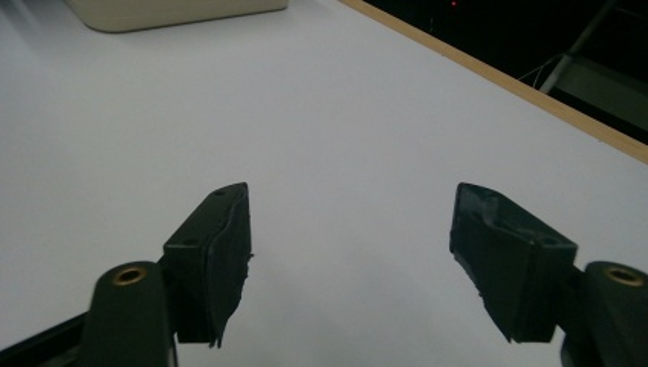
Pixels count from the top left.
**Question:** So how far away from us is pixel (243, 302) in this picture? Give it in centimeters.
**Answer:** 17.0 centimeters

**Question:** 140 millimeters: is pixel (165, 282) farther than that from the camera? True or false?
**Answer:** false

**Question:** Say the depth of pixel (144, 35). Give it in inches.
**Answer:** 13.3 inches

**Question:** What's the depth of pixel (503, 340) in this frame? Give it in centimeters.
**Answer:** 17.9 centimeters

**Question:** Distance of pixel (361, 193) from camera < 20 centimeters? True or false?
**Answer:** false

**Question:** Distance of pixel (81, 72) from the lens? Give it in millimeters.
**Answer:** 279 millimeters

